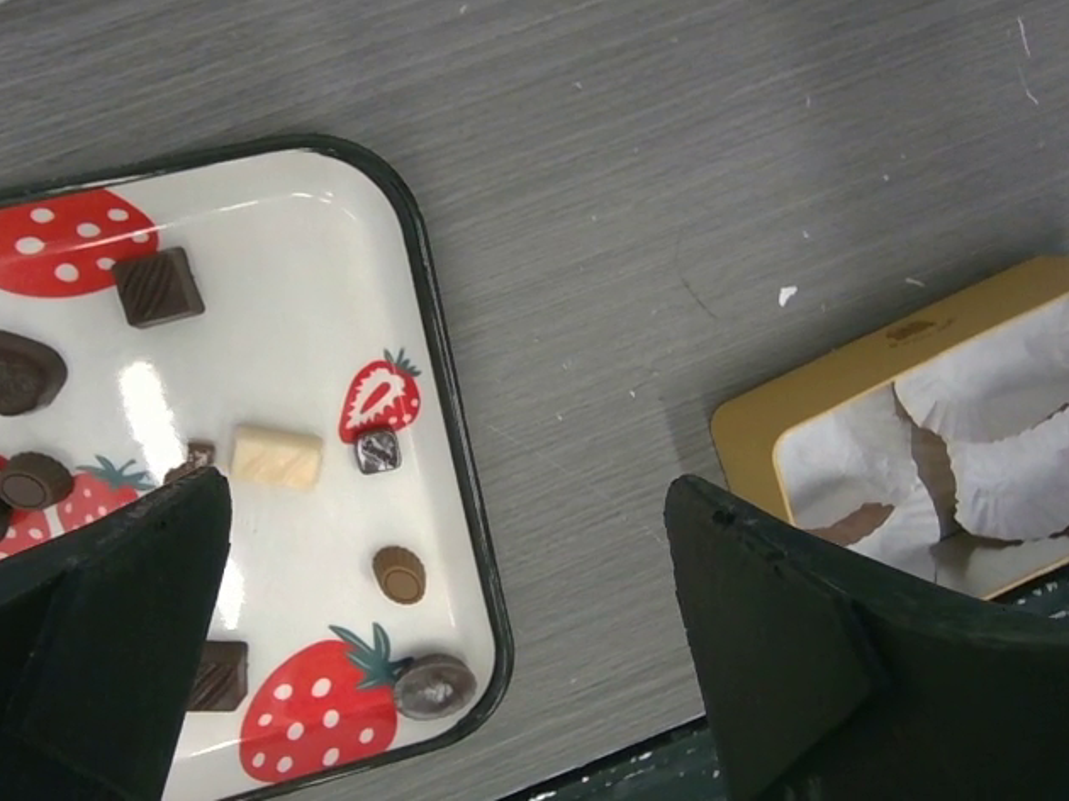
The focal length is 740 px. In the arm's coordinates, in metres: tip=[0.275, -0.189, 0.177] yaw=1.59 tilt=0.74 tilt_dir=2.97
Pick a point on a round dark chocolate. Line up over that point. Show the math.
Round dark chocolate: pixel (36, 479)
Spot straight below the gripper: (386, 384)
Gap right in the picture ~ -0.135 m
Gap up in the picture ~ -0.031 m
Picture right, in the arm's axes = (cos(yaw), sin(yaw)) = (cos(1.59), sin(1.59)) = (-0.019, 1.000)
Picture up, in the arm's axes = (-sin(yaw), cos(yaw)) = (-1.000, -0.019)
Move = gap right * picture right + gap up * picture up = -0.135 * (-0.019, 1.000) + (-0.031) * (-1.000, -0.019) = (0.034, -0.134) m
New position = tip + move = (0.275, -0.189) + (0.034, -0.134) = (0.309, -0.323) m
Length of the move = sqrt(0.034**2 + (-0.134)**2) = 0.138 m
Lined up to begin with (within 0.02 m)? 0.138 >= 0.02, so no
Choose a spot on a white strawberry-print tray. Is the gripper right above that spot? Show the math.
White strawberry-print tray: pixel (311, 355)
Spot straight below the gripper: (386, 384)
Gap right in the picture ~ -0.031 m
Gap up in the picture ~ 0.013 m
Picture right, in the arm's axes = (cos(yaw), sin(yaw)) = (cos(1.59), sin(1.59)) = (-0.019, 1.000)
Picture up, in the arm's axes = (-sin(yaw), cos(yaw)) = (-1.000, -0.019)
Move = gap right * picture right + gap up * picture up = -0.031 * (-0.019, 1.000) + 0.013 * (-1.000, -0.019) = (-0.012, -0.031) m
New position = tip + move = (0.275, -0.189) + (-0.012, -0.031) = (0.263, -0.220) m
Length of the move = sqrt((-0.012)**2 + (-0.031)**2) = 0.033 m
Lined up (within 0.02 m)? 0.033 >= 0.02, so no
